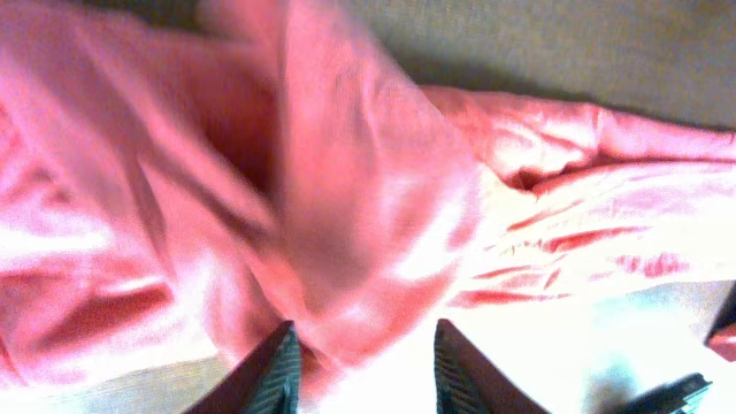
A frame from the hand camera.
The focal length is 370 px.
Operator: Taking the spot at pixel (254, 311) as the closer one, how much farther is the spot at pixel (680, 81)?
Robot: 124 millimetres.
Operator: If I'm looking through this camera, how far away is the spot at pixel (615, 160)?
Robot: 275 millimetres.
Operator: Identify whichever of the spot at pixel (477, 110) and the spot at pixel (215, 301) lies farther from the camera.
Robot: The spot at pixel (477, 110).
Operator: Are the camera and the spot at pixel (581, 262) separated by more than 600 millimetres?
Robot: Nope.
